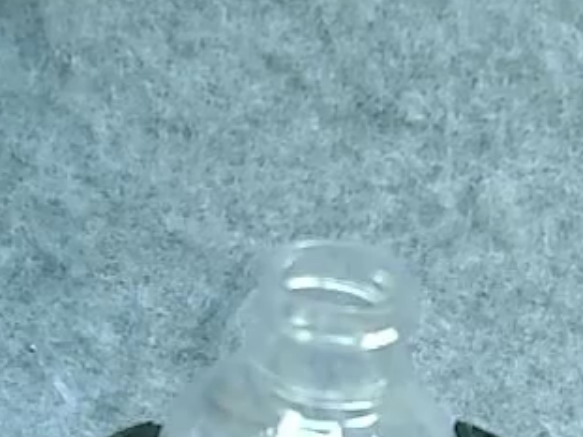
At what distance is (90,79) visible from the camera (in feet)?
0.739

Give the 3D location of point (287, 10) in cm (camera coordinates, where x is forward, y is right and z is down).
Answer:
(23.0, -0.1, -5.5)

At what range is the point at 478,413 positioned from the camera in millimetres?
247

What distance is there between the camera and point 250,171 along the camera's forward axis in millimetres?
233

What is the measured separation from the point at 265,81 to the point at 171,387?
3.48 inches

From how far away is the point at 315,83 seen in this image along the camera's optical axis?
233mm

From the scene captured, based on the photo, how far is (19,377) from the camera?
23.0cm

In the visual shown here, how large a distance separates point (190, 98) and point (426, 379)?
0.105 m

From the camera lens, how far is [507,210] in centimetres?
24.2

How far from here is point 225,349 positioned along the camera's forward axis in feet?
0.775

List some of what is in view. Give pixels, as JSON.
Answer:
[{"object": "uncapped bottle", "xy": [319, 407]}]

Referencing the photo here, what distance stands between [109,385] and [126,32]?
9.5 cm

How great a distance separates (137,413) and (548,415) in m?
0.121

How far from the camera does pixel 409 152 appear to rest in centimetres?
23.8

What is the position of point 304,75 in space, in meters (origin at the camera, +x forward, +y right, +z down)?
(0.232, 0.004, -0.038)
